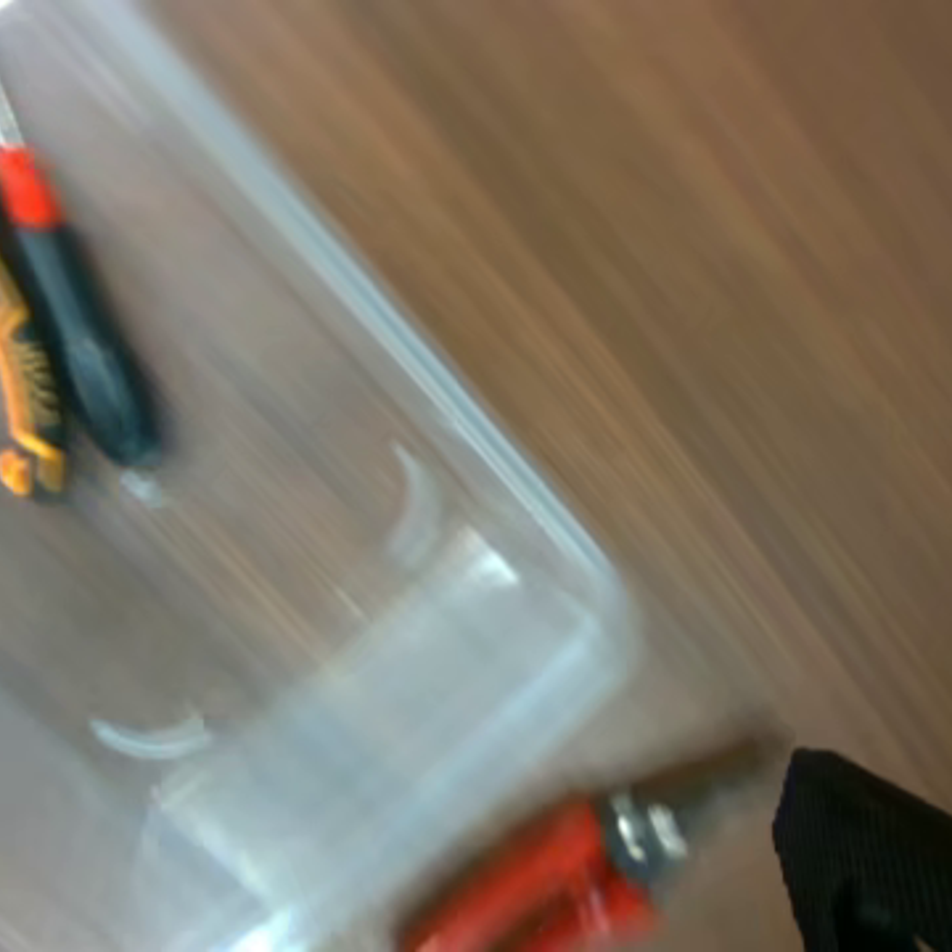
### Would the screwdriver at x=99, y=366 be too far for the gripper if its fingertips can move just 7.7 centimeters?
Yes.

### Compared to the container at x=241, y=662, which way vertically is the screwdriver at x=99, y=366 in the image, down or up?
Up.

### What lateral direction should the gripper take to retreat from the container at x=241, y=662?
Right.

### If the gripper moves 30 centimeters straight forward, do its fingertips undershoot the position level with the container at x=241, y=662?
No.

